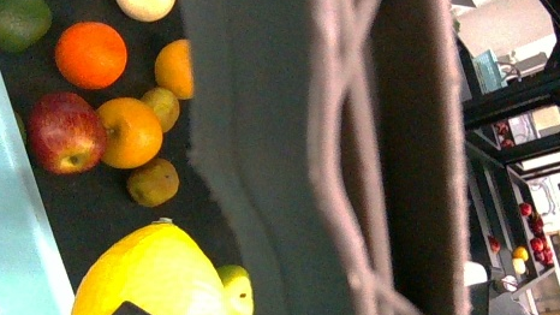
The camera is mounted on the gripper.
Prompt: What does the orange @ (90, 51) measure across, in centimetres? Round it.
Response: 7 centimetres.

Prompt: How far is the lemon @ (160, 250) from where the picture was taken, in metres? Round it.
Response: 0.14 metres.

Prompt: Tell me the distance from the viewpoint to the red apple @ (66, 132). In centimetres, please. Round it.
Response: 46 centimetres.

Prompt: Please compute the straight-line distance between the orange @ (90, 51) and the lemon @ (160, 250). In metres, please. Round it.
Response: 0.44 metres.

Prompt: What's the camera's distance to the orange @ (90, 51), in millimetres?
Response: 518 millimetres.

